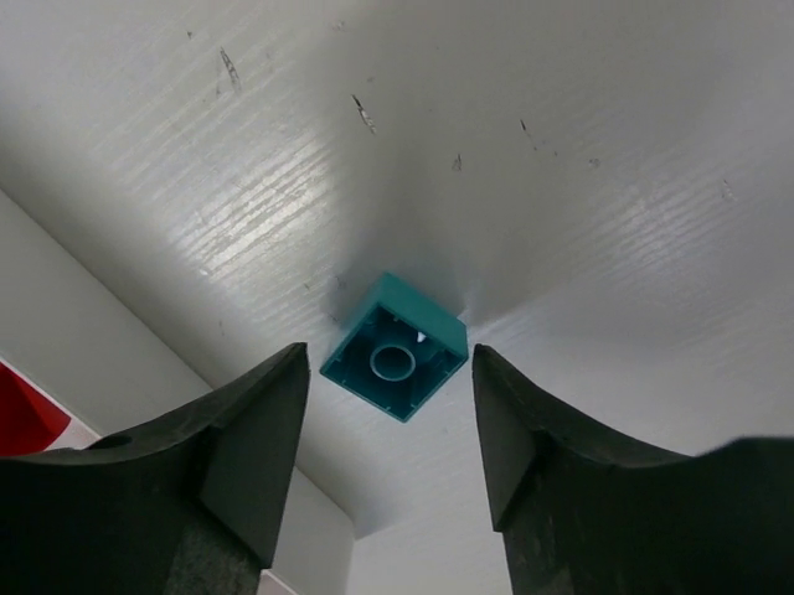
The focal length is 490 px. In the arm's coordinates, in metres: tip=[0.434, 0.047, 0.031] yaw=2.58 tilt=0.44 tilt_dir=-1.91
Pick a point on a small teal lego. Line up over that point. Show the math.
Small teal lego: at (403, 346)
Spot straight below the gripper: (388, 356)
Error right in the image ≈ 0.005 m
Error up in the image ≈ 0.009 m
Image right, in the arm's axes = (cos(yaw), sin(yaw)) = (cos(2.58), sin(2.58)) = (-0.846, 0.533)
Image up, in the arm's axes = (-sin(yaw), cos(yaw)) = (-0.533, -0.846)
Move = error right × image right + error up × image up = 0.005 × (-0.846, 0.533) + 0.009 × (-0.533, -0.846) = (-0.009, -0.005) m
Target = tip + move = (0.434, 0.047) + (-0.009, -0.005) = (0.425, 0.042) m
Distance to move = √((-0.009)² + (-0.005)²) = 0.010 m
Already lined up (within 0.02 m)? 0.010 < 0.02, so yes
